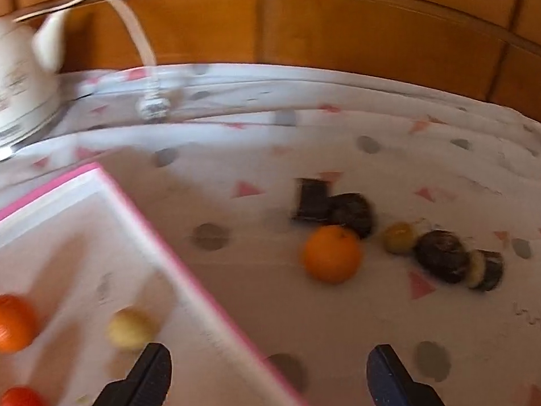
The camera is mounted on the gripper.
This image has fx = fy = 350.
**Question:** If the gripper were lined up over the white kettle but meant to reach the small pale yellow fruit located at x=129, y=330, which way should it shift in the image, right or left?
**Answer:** Right.

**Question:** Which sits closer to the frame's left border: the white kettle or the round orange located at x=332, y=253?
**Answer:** The white kettle.

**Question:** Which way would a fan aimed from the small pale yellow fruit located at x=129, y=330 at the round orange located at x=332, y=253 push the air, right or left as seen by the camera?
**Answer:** Right.

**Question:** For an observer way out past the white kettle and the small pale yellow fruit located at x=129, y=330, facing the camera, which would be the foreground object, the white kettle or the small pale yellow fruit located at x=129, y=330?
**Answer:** The white kettle.

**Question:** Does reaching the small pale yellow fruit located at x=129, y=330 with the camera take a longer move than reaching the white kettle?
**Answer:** No.

